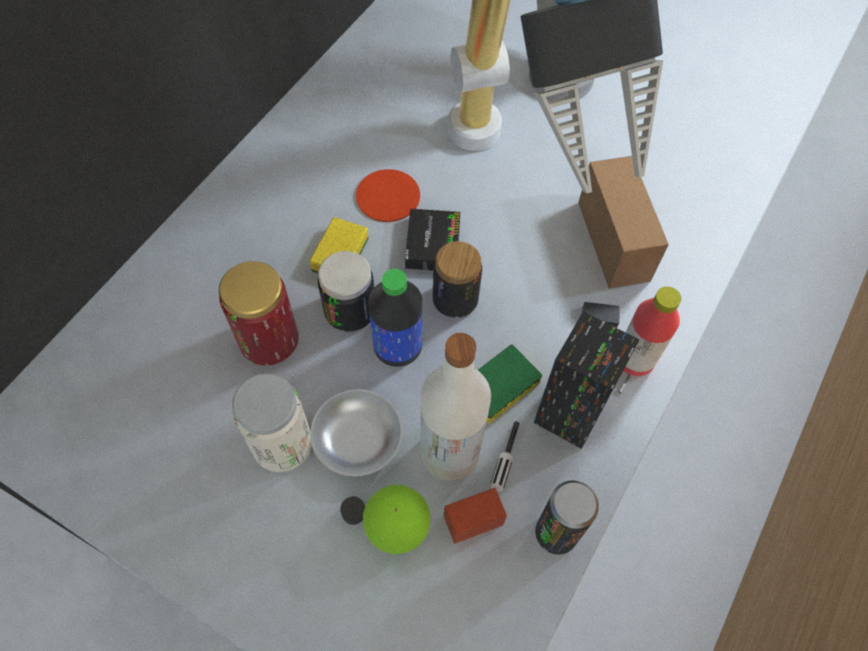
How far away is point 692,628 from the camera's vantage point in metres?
1.533

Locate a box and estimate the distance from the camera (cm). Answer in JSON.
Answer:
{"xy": [584, 378], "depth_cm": 87.3}

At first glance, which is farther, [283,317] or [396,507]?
[283,317]

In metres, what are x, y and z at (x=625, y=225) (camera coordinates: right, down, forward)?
(0.261, -0.136, 1.078)

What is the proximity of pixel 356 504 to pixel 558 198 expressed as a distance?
0.563 metres

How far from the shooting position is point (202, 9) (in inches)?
40.87

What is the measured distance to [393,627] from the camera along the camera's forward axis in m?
0.918

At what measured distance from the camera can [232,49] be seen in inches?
44.63

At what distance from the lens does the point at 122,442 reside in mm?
1020

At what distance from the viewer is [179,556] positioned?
3.124 ft

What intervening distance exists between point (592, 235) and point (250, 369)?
530 millimetres

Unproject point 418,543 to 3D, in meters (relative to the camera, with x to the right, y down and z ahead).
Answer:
(-0.018, 0.254, 0.922)

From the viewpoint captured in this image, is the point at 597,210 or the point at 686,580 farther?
the point at 686,580

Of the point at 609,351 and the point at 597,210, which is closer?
the point at 609,351

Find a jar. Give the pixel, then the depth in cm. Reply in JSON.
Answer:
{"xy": [456, 279], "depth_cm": 102.5}

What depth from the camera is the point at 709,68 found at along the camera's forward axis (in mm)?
1357

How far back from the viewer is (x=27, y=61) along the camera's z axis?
840mm

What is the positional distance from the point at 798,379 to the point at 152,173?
4.712 feet

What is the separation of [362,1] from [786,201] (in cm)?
124.2
